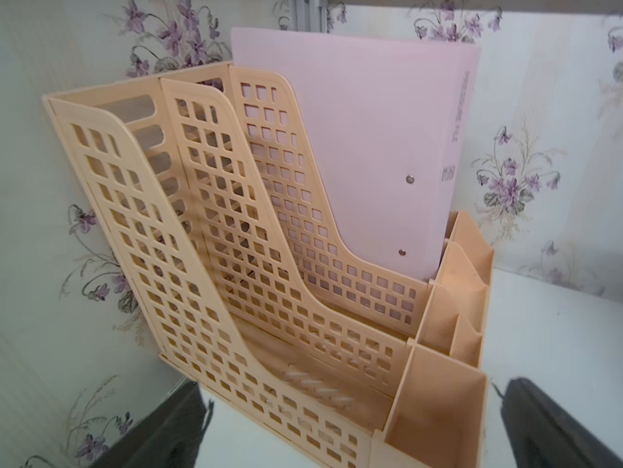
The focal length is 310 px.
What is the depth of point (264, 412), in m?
0.292
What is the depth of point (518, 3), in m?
0.380
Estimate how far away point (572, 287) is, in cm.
49.9
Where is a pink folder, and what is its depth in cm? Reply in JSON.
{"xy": [383, 96], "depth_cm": 26.4}
